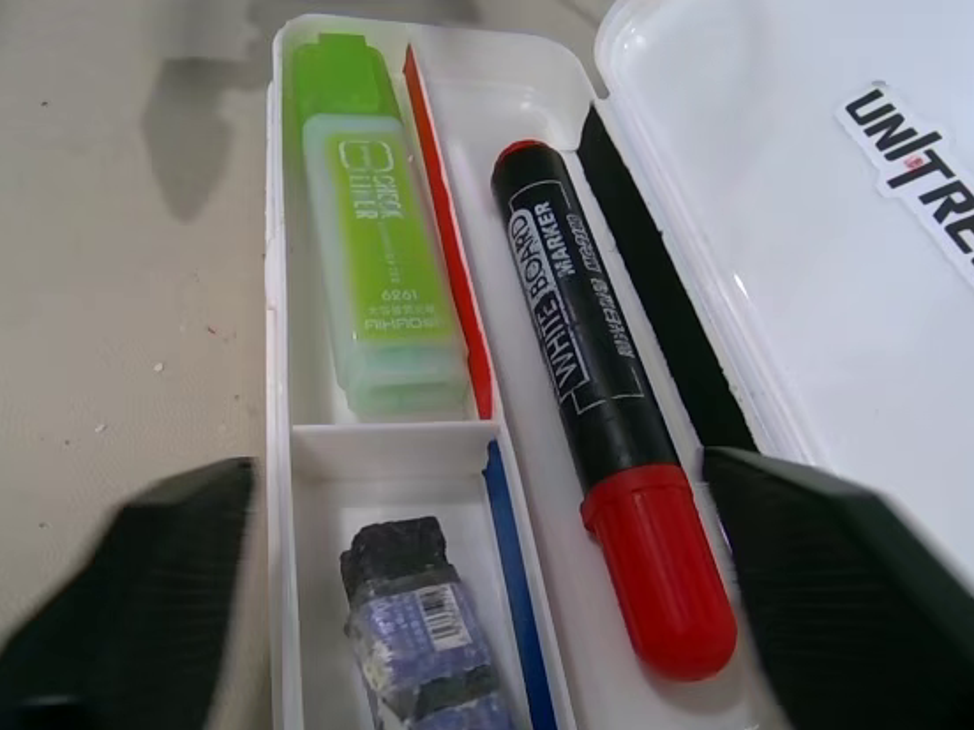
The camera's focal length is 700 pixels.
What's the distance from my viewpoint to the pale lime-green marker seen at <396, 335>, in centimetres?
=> 13.3
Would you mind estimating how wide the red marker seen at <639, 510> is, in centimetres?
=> 1.8
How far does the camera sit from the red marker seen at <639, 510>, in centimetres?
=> 12.1
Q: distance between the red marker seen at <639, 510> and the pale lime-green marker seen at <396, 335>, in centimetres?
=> 5.5
